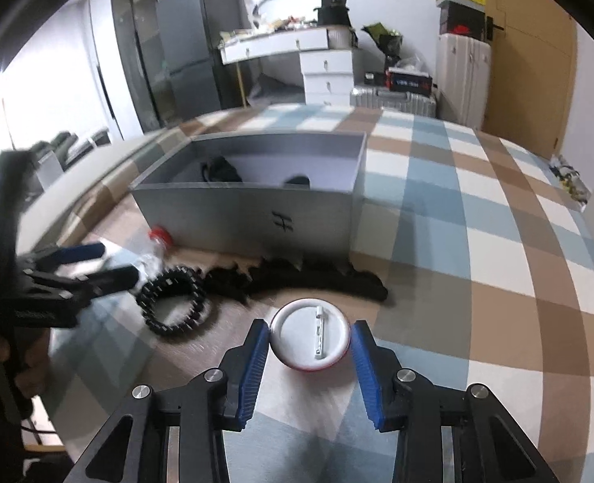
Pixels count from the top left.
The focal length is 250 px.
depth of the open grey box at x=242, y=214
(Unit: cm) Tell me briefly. Close to 16.0 centimetres.
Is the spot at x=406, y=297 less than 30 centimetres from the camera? Yes.
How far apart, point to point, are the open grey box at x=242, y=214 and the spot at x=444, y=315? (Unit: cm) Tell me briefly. Somewhere around 14.5 centimetres.
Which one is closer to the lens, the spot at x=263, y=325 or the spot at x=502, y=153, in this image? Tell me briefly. The spot at x=263, y=325, by the look of it.
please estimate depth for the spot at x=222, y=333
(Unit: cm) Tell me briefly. Around 14.7 centimetres.
